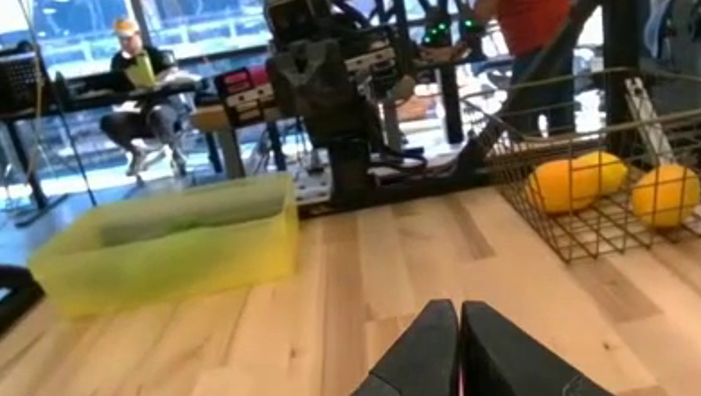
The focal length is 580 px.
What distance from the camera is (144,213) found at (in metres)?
0.76

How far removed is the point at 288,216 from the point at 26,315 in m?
0.29

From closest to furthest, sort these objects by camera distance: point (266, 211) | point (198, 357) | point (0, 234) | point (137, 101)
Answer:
point (198, 357)
point (266, 211)
point (137, 101)
point (0, 234)

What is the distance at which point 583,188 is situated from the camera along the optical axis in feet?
1.96

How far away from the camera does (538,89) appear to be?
73.5cm

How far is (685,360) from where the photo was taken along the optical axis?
1.154ft

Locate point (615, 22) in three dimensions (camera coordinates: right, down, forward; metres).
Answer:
(0.328, -0.217, 0.702)

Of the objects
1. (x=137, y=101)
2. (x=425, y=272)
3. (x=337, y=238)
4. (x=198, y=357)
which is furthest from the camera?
(x=137, y=101)

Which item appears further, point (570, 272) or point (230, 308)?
point (230, 308)

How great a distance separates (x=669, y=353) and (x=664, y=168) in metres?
0.24

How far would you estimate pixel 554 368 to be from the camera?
0.242 ft

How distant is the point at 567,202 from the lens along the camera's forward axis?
600mm

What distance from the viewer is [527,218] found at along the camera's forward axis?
62.6 centimetres

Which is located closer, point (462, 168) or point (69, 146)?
point (462, 168)

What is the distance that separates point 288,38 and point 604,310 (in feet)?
1.29

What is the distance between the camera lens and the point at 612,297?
0.44 metres

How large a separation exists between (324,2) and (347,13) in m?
0.03

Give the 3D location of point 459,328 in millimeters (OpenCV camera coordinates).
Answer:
(17, 21, 90)

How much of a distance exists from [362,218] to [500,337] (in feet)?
2.12

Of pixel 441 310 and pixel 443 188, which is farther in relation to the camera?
pixel 443 188

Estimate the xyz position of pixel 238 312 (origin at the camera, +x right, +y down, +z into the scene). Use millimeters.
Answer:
(-103, 106, 547)

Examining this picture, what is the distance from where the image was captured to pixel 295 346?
0.47 meters

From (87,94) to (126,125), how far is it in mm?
295
